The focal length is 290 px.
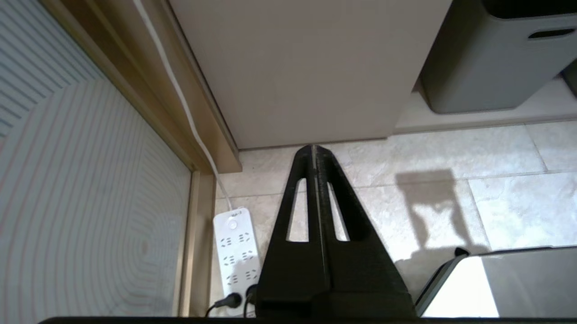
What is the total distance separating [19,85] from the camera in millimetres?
257

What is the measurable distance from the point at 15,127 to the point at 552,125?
1.019 metres

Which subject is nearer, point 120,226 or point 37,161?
point 37,161

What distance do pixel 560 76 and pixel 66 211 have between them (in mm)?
1061

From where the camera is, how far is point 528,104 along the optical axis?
28.28 inches

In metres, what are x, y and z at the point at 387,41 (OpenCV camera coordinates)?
(0.157, -0.197, 0.464)

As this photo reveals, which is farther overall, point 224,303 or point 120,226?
point 224,303

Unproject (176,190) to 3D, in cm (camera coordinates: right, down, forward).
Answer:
(-20.4, 4.5, 54.1)

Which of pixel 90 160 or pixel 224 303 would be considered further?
pixel 224 303

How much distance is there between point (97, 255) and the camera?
33.1 cm

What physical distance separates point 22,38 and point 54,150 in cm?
10.1

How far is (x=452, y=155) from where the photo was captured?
71.9 centimetres

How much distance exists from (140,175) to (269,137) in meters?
0.331

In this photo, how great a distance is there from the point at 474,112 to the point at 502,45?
0.753 feet

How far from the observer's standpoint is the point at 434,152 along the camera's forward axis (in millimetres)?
725

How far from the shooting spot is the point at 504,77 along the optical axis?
1.966ft

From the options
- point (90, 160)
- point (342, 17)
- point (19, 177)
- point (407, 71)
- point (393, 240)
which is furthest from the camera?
point (393, 240)

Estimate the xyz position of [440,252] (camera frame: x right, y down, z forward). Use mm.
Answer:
(328, 187, 632)

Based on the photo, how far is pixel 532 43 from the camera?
0.519 metres

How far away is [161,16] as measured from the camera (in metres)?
0.362

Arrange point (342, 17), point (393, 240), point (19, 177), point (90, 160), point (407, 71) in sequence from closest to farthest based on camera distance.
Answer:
point (19, 177) → point (90, 160) → point (342, 17) → point (407, 71) → point (393, 240)

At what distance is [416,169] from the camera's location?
2.333ft

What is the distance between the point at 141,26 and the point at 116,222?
0.245m
